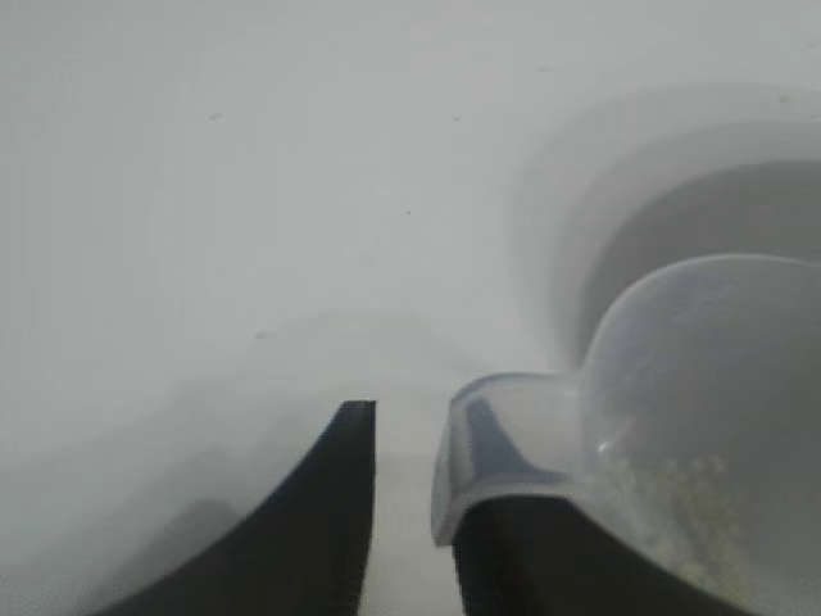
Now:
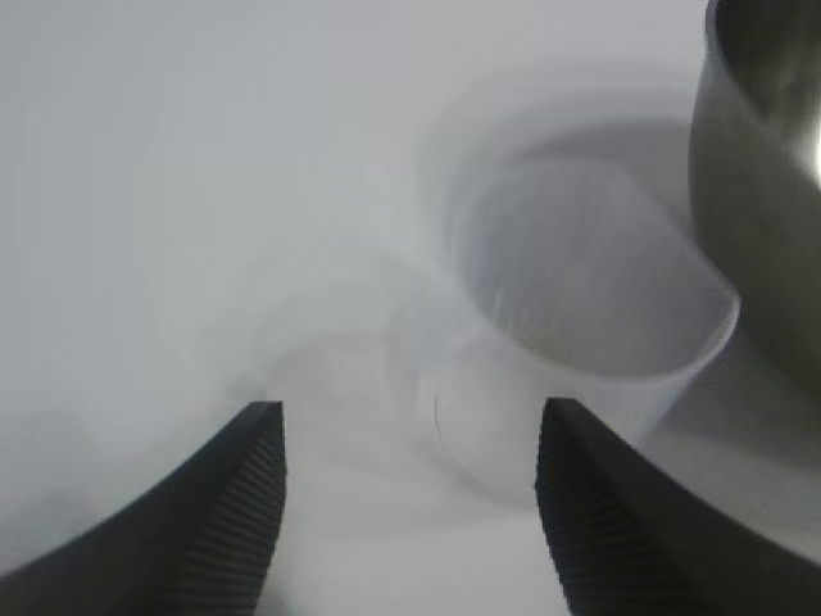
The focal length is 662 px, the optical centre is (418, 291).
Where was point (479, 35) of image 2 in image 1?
[568, 21]
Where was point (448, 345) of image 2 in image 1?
[561, 458]
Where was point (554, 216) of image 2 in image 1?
[692, 263]
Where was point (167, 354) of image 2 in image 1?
[168, 477]
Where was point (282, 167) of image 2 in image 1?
[326, 197]
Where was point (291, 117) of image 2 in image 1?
[337, 129]
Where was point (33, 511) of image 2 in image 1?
out of view
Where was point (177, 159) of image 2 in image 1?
[190, 188]
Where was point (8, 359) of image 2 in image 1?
out of view
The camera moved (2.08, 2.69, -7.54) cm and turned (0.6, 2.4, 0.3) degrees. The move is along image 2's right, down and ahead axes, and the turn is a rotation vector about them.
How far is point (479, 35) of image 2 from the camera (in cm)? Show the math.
Same point in image 1: (568, 21)
Lens distortion: small
Without the rotation = (568, 21) rotated by (-0.6, -2.4, -0.3) degrees = (537, 31)
Disparity in x = 537 - 479 = 58 px
Pixels from centre = 537 - 418 = 119 px
Depth = (focal length * move right - pixels from centre * move ahead) / disparity = (662 * 2.08 - 119 * (-7.54)) / 58 = (1376.96 - (-897.26)) / 58 = 2274.22 / 58 = 39.2 cm
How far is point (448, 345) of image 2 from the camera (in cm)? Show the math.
Same point in image 1: (561, 458)
Lens distortion: small
Without the rotation = (561, 458) rotated by (-0.6, -2.4, -0.3) degrees = (533, 463)
Disparity in y = 463 - 345 = 118 px
Pixels from centre = 463 - 291 = 172 px
Depth = (focal length * move down - pixels from centre * move ahead) / disparity = (662 * 2.69 - 172 * (-7.54)) / 118 = (1780.78 - (-1296.88)) / 118 = 3077.66 / 118 = 26.1 cm
